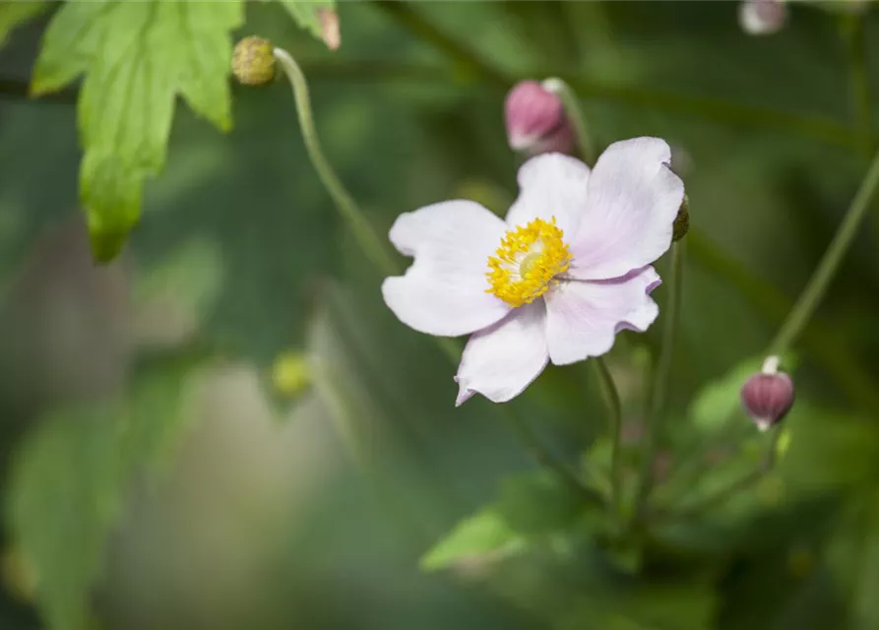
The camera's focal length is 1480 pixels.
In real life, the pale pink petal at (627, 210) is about 2.9 centimeters long.
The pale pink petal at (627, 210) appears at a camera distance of 28.5 centimeters.
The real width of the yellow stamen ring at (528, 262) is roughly 1.8 centimeters.
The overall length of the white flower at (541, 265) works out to 6.0 centimeters.
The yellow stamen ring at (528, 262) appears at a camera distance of 29.8 centimeters.
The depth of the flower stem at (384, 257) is 31.3 centimeters.
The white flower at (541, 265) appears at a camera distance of 29.7 centimeters.
